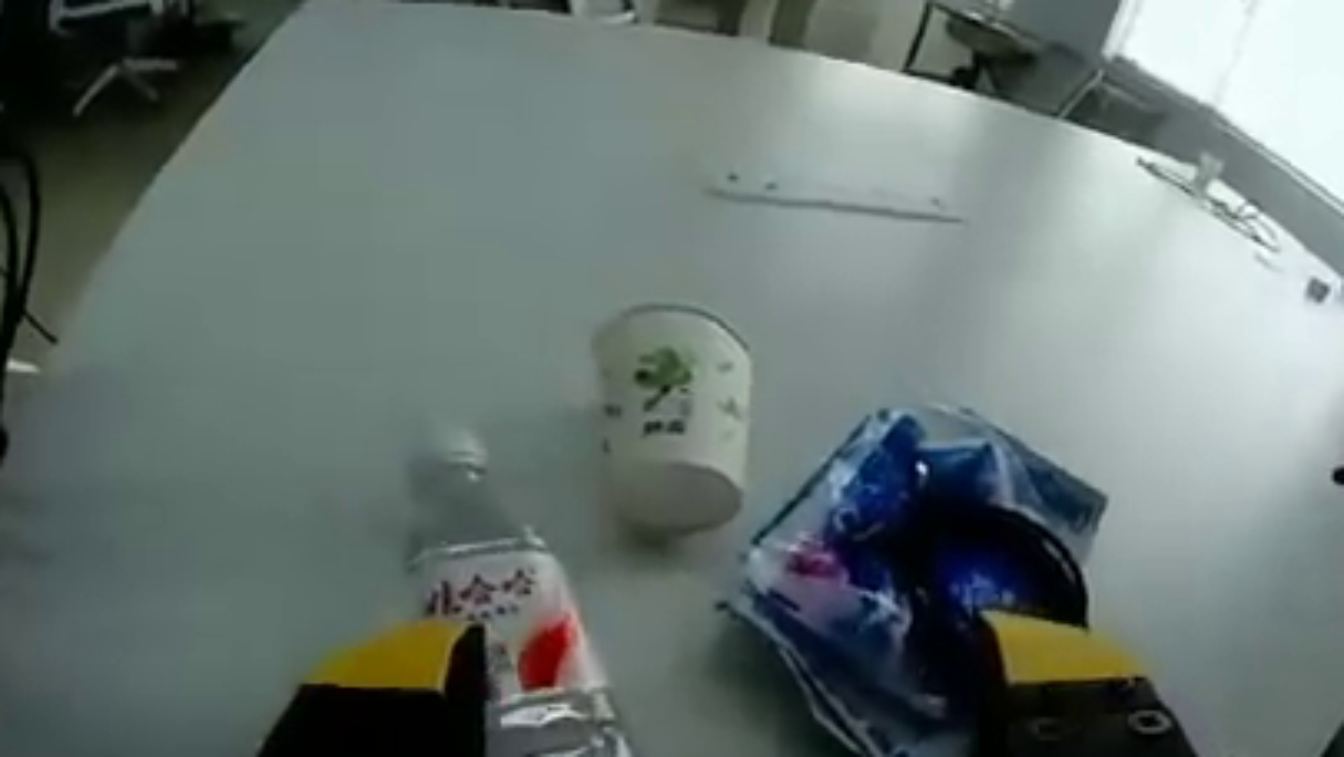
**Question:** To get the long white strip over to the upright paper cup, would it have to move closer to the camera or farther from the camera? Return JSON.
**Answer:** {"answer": "closer"}

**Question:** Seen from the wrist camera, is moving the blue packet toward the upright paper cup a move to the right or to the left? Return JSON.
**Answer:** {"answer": "left"}

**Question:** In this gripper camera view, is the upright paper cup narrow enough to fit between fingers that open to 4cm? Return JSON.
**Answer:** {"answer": false}

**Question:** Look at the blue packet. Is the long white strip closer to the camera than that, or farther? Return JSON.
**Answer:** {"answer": "farther"}

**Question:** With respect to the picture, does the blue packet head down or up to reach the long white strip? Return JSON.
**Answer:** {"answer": "up"}

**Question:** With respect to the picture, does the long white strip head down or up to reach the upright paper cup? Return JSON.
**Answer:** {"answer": "down"}

